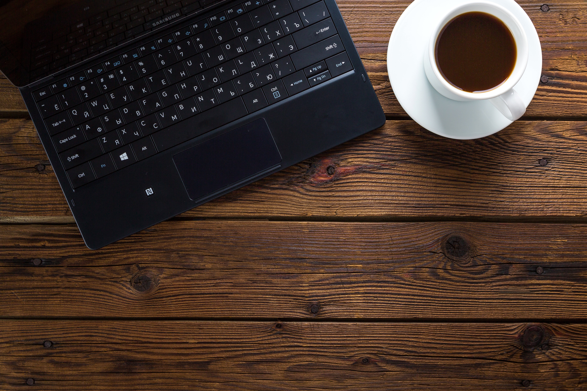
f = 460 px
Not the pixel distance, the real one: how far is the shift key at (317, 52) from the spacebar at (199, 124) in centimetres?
Best guess: 12.9 centimetres.

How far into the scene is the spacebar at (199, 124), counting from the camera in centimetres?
I'd estimate 43.7 centimetres.

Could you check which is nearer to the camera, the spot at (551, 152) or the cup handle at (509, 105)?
The cup handle at (509, 105), I think.

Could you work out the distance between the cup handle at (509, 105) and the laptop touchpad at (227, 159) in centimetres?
About 25.4 centimetres, straight-line.

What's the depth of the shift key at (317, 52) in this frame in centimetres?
I'd estimate 43.6 centimetres.

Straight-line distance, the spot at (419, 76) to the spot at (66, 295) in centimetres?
Estimated: 41.4 centimetres.

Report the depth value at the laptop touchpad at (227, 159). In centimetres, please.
44.3 centimetres.

